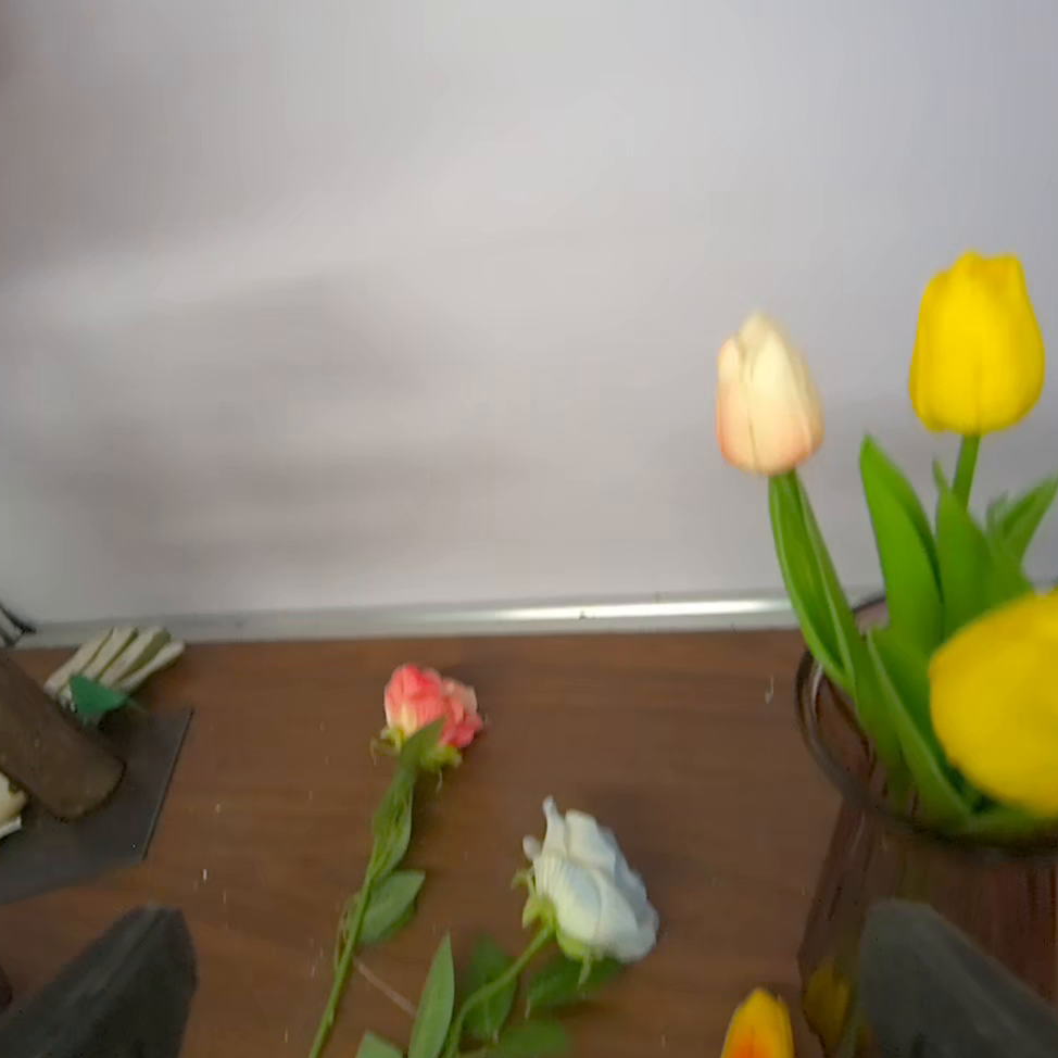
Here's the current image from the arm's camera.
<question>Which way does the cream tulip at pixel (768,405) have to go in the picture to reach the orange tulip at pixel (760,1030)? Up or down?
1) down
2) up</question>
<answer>1</answer>
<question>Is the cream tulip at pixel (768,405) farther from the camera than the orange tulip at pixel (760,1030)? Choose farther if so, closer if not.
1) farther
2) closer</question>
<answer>2</answer>
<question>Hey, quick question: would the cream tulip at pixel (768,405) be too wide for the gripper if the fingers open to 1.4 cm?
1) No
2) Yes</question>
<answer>2</answer>
